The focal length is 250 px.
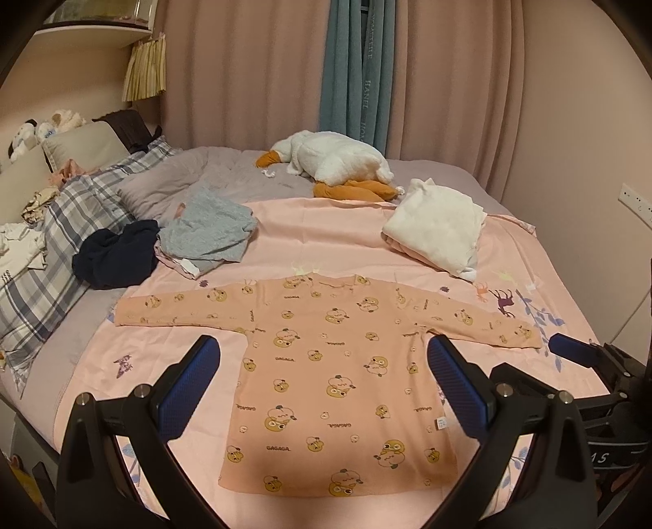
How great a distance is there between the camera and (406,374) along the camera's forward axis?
0.396 m

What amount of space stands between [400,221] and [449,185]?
613 mm

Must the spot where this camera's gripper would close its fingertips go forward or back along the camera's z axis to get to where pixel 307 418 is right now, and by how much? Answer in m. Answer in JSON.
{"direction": "forward", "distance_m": 0.196}

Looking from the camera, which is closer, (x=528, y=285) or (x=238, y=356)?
(x=238, y=356)

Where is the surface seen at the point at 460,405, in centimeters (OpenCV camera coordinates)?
(5.1, 5.3, 7.5)

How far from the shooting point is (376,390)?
0.371m

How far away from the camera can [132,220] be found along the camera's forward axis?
0.684 meters

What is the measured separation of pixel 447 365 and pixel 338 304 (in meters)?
0.445

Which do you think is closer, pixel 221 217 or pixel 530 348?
pixel 530 348

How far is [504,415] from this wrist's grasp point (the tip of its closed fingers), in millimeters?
97

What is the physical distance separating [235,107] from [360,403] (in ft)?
4.885

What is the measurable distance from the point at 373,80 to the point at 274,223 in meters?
0.985

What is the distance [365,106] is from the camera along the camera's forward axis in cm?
113.0

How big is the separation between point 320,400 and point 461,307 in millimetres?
395

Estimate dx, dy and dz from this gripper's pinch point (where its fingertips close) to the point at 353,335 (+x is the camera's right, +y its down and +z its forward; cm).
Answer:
(5.1, 9.9, 33.6)

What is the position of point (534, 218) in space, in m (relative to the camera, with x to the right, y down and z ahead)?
(1.248, -0.284, 1.106)

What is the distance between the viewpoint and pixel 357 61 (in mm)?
965

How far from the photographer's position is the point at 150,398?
59mm

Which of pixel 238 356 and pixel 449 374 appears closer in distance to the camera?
pixel 449 374

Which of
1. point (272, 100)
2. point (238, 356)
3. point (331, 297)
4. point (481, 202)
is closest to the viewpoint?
point (238, 356)

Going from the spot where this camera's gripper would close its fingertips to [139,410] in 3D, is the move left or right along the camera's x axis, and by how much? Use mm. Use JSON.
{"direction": "left", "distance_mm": 59}

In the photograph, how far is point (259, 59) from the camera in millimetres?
973

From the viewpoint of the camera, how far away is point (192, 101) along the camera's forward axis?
3.543 feet

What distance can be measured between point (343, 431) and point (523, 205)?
1634mm

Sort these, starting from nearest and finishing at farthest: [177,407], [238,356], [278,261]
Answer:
1. [177,407]
2. [238,356]
3. [278,261]

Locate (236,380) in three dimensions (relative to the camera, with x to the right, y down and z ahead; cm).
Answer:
(-15.3, 19.3, 36.9)

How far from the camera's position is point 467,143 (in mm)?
1208
